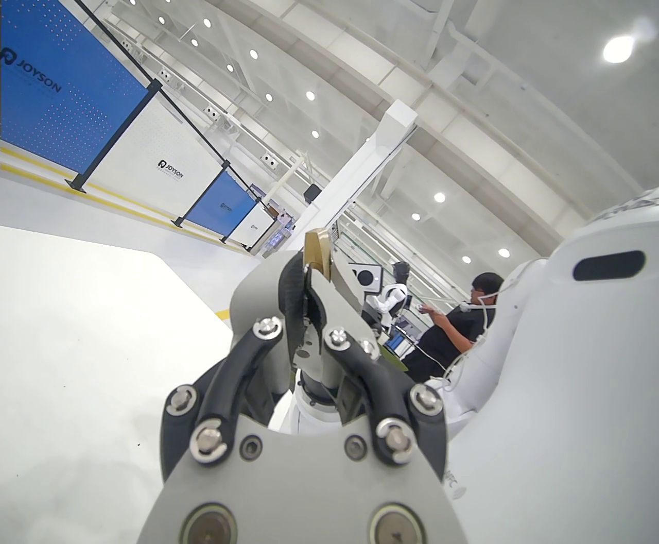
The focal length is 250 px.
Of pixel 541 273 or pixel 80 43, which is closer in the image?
pixel 541 273

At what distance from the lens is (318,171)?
6611 mm

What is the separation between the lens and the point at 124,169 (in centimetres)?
227.9

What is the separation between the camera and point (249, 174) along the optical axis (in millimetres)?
6485

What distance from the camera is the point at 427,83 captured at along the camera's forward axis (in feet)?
12.723

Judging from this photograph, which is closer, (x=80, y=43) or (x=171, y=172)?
(x=80, y=43)

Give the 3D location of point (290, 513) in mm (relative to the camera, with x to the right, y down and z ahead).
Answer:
(-5, 54, 53)

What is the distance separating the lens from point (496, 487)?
0.168 meters

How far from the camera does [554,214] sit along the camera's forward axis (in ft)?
12.169

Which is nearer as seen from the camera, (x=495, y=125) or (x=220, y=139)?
(x=495, y=125)

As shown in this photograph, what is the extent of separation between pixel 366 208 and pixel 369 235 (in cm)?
72.4

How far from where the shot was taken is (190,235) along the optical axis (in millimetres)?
3445

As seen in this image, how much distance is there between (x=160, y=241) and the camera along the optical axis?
249.7cm

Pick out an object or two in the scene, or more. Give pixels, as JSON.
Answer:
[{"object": "brass lock", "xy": [315, 252]}]

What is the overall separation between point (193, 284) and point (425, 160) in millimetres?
4577

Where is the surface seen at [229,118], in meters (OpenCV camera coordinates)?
(-2.119, -4.035, 6.201)

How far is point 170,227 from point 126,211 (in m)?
0.638

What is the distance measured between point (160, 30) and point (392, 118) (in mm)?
7116
